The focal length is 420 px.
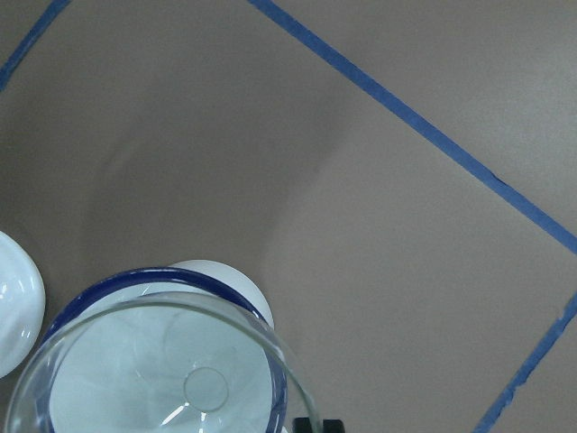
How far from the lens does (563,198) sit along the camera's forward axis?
28.4cm

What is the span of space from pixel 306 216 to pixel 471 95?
13.8 cm

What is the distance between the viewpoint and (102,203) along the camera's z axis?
0.894ft

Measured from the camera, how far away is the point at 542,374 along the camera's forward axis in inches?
11.20

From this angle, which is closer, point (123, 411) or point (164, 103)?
point (123, 411)

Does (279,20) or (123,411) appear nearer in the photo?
(123,411)

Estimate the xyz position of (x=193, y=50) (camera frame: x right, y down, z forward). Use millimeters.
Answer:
(-62, -109, 273)

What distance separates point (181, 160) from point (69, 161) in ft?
0.236

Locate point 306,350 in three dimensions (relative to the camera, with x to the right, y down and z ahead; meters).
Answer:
(0.012, 0.087, 0.278)

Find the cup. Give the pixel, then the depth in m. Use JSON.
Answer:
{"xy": [150, 274], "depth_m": 0.186}

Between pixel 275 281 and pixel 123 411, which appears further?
pixel 275 281

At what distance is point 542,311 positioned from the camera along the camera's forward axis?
0.933ft

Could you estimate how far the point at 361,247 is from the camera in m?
0.279

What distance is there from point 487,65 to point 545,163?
0.077m

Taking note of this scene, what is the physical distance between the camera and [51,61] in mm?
270

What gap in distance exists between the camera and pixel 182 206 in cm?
27.4

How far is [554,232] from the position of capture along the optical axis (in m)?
0.284

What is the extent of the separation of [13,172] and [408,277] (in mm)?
267
